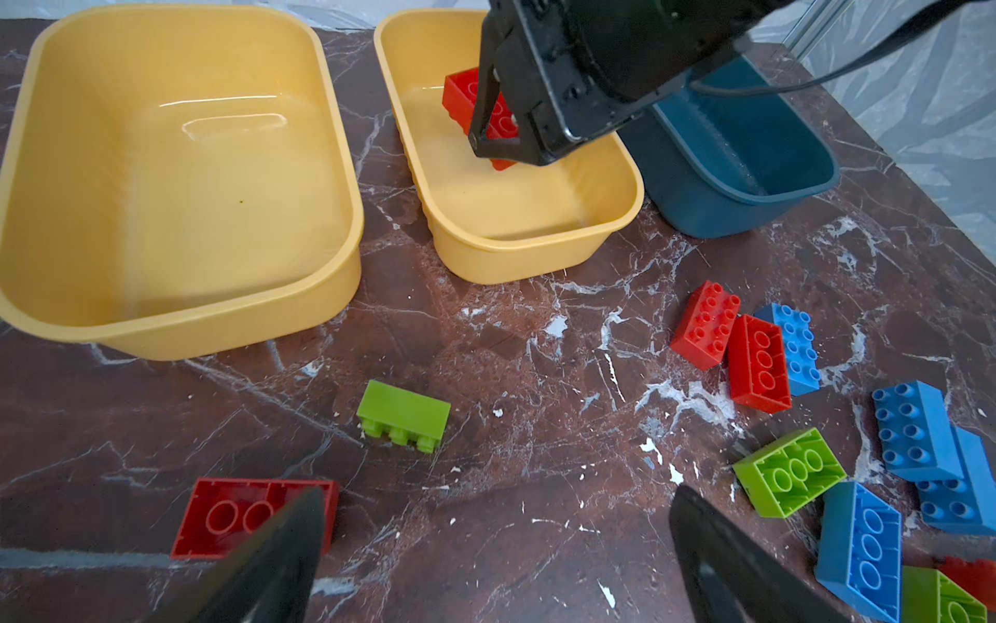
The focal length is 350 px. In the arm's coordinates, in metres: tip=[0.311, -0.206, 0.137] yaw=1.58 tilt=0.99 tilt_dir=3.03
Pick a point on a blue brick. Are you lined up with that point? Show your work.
Blue brick: pixel (859, 565)
Spot straight below the gripper: (453, 518)
Error right in the image ≈ 0.246 m
Error up in the image ≈ -0.023 m
Image right, in the arm's axes = (cos(yaw), sin(yaw)) = (cos(1.58), sin(1.58)) = (-0.009, 1.000)
Image up, in the arm's axes = (-sin(yaw), cos(yaw)) = (-1.000, -0.009)
Move = error right * image right + error up * image up = 0.246 * (-0.009, 1.000) + (-0.023) * (-1.000, -0.009) = (0.021, 0.246) m
New position = tip + move = (0.311, -0.206) + (0.021, 0.246) = (0.332, 0.040) m
Distance to move = sqrt(0.021^2 + 0.246^2) = 0.247 m
Lined up (within 0.02 m)? 0.247 >= 0.02, so no
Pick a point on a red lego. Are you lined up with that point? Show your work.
Red lego: pixel (714, 306)
Spot straight below the gripper: (453, 518)
Error right in the image ≈ 0.197 m
Error up in the image ≈ 0.138 m
Image right, in the arm's axes = (cos(yaw), sin(yaw)) = (cos(1.58), sin(1.58)) = (-0.009, 1.000)
Image up, in the arm's axes = (-sin(yaw), cos(yaw)) = (-1.000, -0.009)
Move = error right * image right + error up * image up = 0.197 * (-0.009, 1.000) + 0.138 * (-1.000, -0.009) = (-0.140, 0.196) m
New position = tip + move = (0.311, -0.206) + (-0.140, 0.196) = (0.171, -0.010) m
Distance to move = sqrt((-0.140)^2 + 0.196^2) = 0.241 m
Lined up (within 0.02 m)? 0.241 >= 0.02, so no
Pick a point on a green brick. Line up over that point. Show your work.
Green brick: pixel (786, 474)
Spot straight below the gripper: (453, 518)
Error right in the image ≈ 0.215 m
Error up in the image ≈ 0.023 m
Image right, in the arm's axes = (cos(yaw), sin(yaw)) = (cos(1.58), sin(1.58)) = (-0.009, 1.000)
Image up, in the arm's axes = (-sin(yaw), cos(yaw)) = (-1.000, -0.009)
Move = error right * image right + error up * image up = 0.215 * (-0.009, 1.000) + 0.023 * (-1.000, -0.009) = (-0.025, 0.215) m
New position = tip + move = (0.311, -0.206) + (-0.025, 0.215) = (0.286, 0.009) m
Distance to move = sqrt((-0.025)^2 + 0.215^2) = 0.216 m
Already lined up (within 0.02 m)? 0.216 >= 0.02, so no
